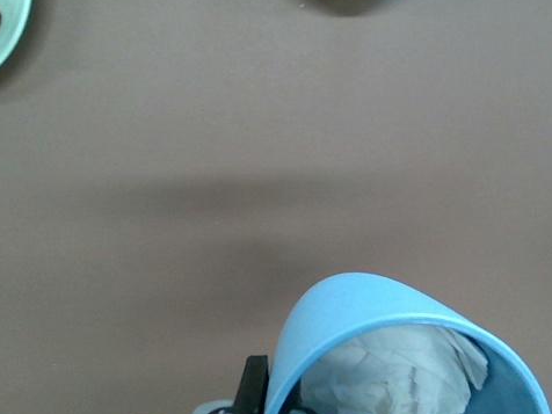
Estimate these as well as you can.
**What's the straight distance from the cup near (390, 312) over to the point at (312, 123)? (Unit: centimeters)**
28.3 cm.

**Please report the distance between the lens and the cup near (390, 312). (Unit: centimeters)**
12.4 cm.

**Looking at this photo, what's the depth of the point at (430, 268)? (Unit: centimeters)**
42.4 cm.

